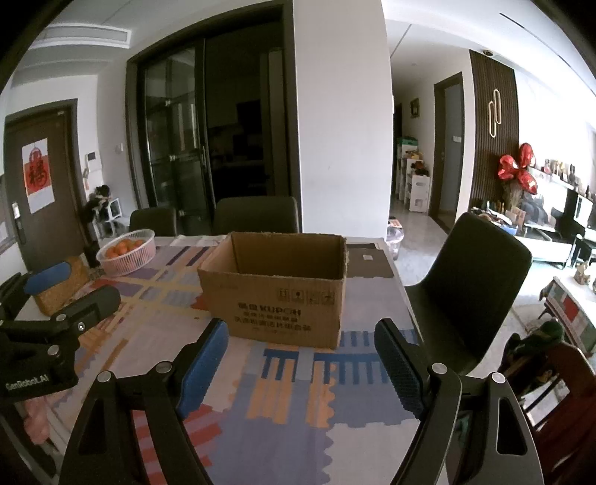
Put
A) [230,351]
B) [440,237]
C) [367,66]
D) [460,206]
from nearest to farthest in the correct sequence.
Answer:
1. [230,351]
2. [367,66]
3. [460,206]
4. [440,237]

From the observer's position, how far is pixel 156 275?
615mm

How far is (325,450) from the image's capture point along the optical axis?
0.726 feet

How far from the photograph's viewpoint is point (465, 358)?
524 mm

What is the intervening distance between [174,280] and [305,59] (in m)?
1.441

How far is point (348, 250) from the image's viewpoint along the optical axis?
27.88 inches

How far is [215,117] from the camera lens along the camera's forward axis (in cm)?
147.6

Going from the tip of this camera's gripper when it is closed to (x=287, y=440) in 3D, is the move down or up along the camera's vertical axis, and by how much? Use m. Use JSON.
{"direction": "down", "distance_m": 0.210}

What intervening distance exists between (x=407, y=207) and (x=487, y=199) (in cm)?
167.5

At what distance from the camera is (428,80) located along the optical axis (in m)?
2.359

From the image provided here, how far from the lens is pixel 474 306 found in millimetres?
555

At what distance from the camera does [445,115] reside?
239.8cm

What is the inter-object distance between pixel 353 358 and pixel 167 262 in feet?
2.172

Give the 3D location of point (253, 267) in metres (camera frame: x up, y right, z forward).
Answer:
(-0.022, -0.104, 0.494)

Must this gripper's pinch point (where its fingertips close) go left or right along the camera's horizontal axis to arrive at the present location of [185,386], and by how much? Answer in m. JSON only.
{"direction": "left", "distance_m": 0.044}

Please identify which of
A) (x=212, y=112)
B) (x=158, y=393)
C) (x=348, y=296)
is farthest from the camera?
(x=212, y=112)

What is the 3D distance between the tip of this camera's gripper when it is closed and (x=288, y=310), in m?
0.224

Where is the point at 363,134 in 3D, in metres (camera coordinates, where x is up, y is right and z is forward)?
(0.769, 0.388, 1.263)

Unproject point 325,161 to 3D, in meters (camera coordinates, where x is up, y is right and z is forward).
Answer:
(0.612, 0.153, 1.386)

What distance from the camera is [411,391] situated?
0.072 metres

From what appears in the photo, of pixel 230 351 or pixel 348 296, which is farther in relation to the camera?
pixel 348 296

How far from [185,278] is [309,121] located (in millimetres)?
1193

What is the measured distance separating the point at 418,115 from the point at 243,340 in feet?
14.403

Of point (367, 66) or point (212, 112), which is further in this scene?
point (212, 112)

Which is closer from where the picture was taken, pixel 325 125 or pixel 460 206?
pixel 325 125

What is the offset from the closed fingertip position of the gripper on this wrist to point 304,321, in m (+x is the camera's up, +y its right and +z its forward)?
(-0.064, 0.004, 0.222)

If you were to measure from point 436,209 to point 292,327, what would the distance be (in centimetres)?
361.1
